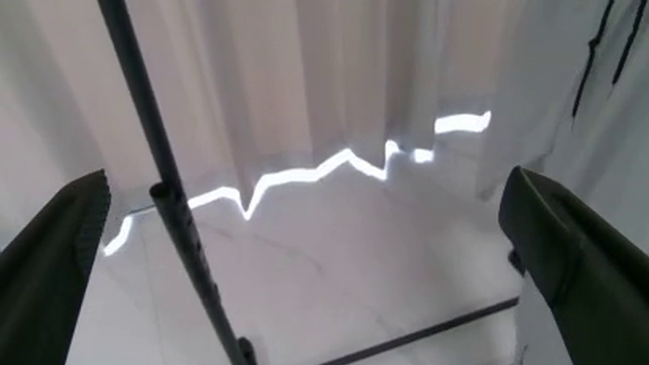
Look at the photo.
the spot at pixel 283,51 depth from viewpoint (m)	1.29
viewer distance to the spot at pixel 464,19 (m)	1.41
distance from camera to the spot at pixel 319,286 (m)	1.31
the spot at pixel 97,362 depth estimate (m)	1.18
